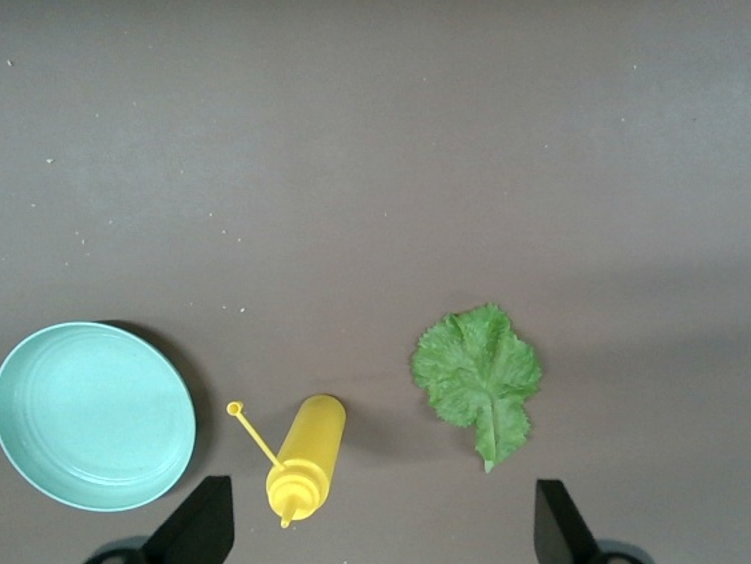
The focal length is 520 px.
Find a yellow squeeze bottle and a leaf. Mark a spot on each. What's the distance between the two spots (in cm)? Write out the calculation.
Yellow squeeze bottle: pixel (300, 478), depth ≈ 37.7 cm
Leaf: pixel (477, 371), depth ≈ 50.4 cm
Offset in the image plane ≈ 15.6 cm
Depth offset = 50.4 - 37.7 = 12.7 cm
Straight-line distance = √(offset in the image plane² + depth offset²) = √(15.6² + 12.7²) = 20.1 cm
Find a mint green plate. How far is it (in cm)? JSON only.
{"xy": [92, 408], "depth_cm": 52.1}
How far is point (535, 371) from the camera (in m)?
0.503
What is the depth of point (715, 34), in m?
0.453
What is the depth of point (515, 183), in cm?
47.9
